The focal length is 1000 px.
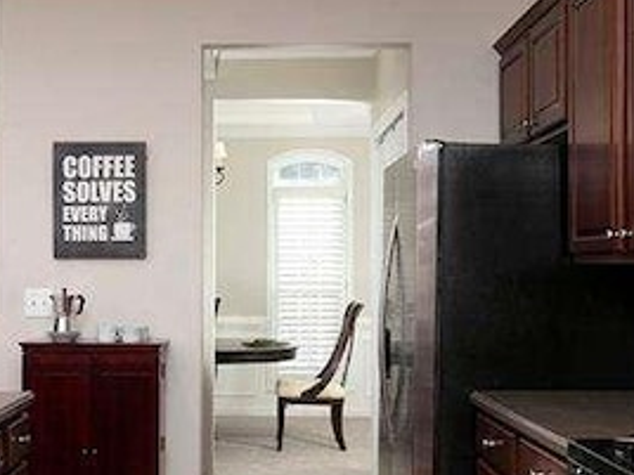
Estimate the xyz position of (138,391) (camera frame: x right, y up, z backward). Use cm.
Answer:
(-73, -62, -400)

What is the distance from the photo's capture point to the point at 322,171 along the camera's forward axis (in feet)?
29.4

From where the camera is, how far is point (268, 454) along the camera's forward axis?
6830mm

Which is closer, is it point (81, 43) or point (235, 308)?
point (81, 43)

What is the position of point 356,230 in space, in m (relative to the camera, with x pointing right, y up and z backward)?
(0.33, 0.06, -8.80)

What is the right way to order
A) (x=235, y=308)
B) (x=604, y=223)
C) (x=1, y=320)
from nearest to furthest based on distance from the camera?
(x=604, y=223)
(x=1, y=320)
(x=235, y=308)

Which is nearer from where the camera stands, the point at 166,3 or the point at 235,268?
the point at 166,3

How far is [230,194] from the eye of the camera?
887cm

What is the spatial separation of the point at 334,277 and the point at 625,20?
603 centimetres

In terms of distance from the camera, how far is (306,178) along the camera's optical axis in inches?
352

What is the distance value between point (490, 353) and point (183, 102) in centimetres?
179

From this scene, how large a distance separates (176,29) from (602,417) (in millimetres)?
2477

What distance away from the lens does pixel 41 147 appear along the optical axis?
170 inches

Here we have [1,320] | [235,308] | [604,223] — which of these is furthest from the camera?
[235,308]

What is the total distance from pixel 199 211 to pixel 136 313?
0.52 metres

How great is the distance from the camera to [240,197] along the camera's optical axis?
29.1ft

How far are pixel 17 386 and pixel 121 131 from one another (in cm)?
119

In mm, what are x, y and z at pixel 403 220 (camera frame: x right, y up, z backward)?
(315, 59, -3737)

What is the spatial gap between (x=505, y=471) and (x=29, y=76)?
2633 millimetres

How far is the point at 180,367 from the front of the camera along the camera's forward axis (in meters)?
4.29

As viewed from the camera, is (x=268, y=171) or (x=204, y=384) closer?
(x=204, y=384)

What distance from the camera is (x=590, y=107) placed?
10.4 ft

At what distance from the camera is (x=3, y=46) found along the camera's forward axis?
4.30 meters
